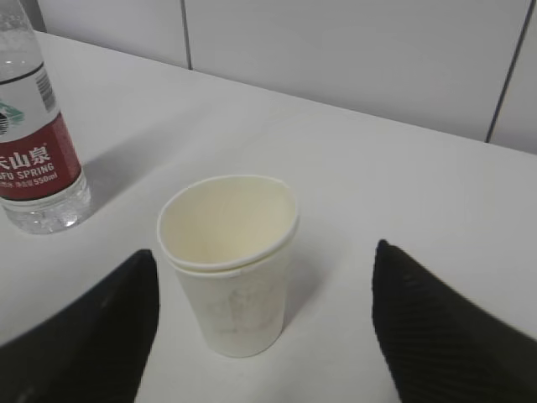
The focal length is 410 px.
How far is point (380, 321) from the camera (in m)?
0.115
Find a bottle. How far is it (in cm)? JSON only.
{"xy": [45, 197], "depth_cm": 31.4}
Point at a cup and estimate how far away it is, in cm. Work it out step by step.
Pixel: (226, 230)
Edges: (209, 346), (235, 176)
Size in pixels = √((235 - 209)² + (346 - 176)²) = 172 px
Actual size ≈ 10.3 cm
Depth = focal length × actual size / size in pixels = 410 × 10.3 / 172 = 24.6 cm
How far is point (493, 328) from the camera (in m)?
0.078
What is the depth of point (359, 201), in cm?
36.3
